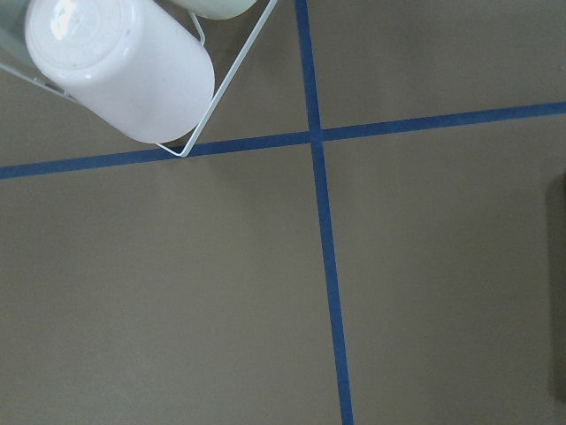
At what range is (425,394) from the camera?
0.35 m

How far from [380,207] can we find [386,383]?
15.1 cm

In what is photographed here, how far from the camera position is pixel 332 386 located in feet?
1.16

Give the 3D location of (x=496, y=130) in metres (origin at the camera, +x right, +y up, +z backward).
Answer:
(0.176, 0.070, -0.339)

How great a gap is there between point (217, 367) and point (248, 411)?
0.05m

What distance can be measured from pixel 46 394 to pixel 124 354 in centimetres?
7.9

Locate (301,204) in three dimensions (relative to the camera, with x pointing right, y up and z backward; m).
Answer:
(0.015, 0.009, -0.346)

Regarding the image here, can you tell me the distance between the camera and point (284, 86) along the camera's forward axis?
1.119 ft

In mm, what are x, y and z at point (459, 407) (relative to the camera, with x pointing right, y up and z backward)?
(151, -165, -351)

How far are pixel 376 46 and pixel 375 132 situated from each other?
0.229ft

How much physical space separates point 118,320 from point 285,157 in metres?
0.20

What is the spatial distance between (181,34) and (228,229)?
168 mm

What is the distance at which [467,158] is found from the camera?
341 millimetres

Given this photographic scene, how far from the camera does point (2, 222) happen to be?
1.152 feet

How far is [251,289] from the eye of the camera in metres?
0.35

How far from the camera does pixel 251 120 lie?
1.125 feet

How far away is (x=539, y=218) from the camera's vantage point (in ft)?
1.12

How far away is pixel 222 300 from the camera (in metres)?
0.35
